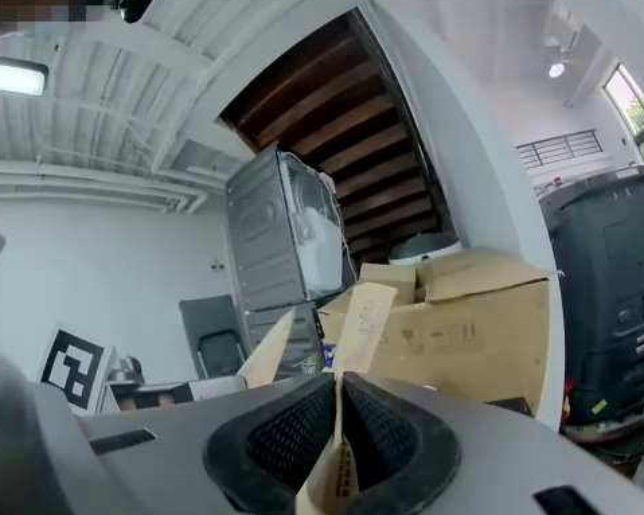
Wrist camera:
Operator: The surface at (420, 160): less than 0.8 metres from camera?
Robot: no
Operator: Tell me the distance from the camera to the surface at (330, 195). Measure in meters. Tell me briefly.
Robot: Roughly 1.28 metres.
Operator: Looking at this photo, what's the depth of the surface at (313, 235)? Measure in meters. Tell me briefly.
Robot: 1.01 metres.
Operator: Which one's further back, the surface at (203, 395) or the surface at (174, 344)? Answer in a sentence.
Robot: The surface at (174, 344) sits farther back.
